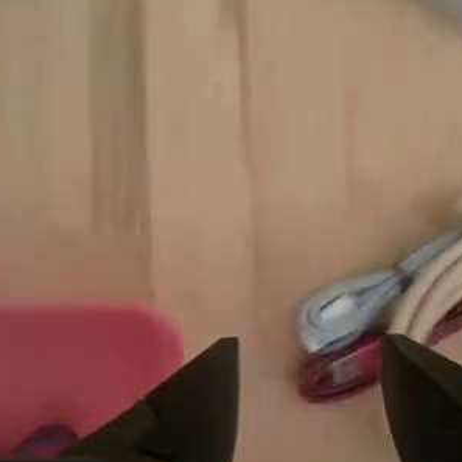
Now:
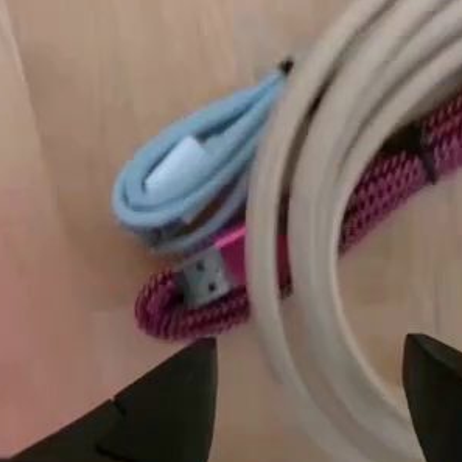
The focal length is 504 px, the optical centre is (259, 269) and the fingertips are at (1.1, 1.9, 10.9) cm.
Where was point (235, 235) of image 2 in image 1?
[366, 348]
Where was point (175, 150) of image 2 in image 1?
[338, 299]
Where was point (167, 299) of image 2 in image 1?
[319, 378]
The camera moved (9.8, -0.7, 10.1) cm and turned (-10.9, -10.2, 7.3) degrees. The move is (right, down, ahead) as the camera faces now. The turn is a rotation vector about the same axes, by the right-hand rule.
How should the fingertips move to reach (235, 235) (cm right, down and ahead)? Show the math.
Same point in image 1: (366, 348)
Lens distortion: small
Without the rotation = (366, 348) rotated by (10.9, 10.2, -7.3) degrees = (467, 232)
Parallax in x = 467 - 235 = 232 px
Pixels from centre = 467 - 259 = 208 px
Depth = (focal length × move right - pixels from centre × move ahead) / parallax = (504 × 9.8 - 208 × 10.1) / 232 = (4939.2 - 2100.8) / 232 = 2838.4 / 232 = 12.2 cm
Right of the camera = (x - centre x) × depth / focal length = (235 - 259) × 12.2 / 504 = -0.6 cm
Down from the camera = (y - centre y) × depth / focal length = (235 - 269) × 12.2 / 504 = -0.8 cm
From the fingertips = (right, down, depth) - fingertips = (-0.6, -0.8, 12.2) - (1.1, 1.9, 10.9) = (-1.7, -2.7, 1.3) cm
If I closed now, would that point be between the fingertips? no
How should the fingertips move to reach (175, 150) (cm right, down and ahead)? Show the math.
Same point in image 1: (338, 299)
Lens distortion: small
Without the rotation = (338, 299) rotated by (10.9, 10.2, -7.3) degrees = (432, 185)
Parallax in x = 432 - 175 = 257 px
Pixels from centre = 432 - 259 = 173 px
Depth = (focal length × move right - pixels from centre × move ahead) / parallax = (504 × 9.8 - 173 × 10.1) / 257 = (4939.2 - 1747.3) / 257 = 3191.9 / 257 = 12.4 cm
Right of the camera = (x - centre x) × depth / focal length = (175 - 259) × 12.4 / 504 = -2.1 cm
Down from the camera = (y - centre y) × depth / focal length = (150 - 269) × 12.4 / 504 = -2.9 cm
From the fingertips = (right, down, depth) - fingertips = (-2.1, -2.9, 12.4) - (1.1, 1.9, 10.9) = (-3.2, -4.8, 1.5) cm
If I closed now, would that point be between the fingertips? no
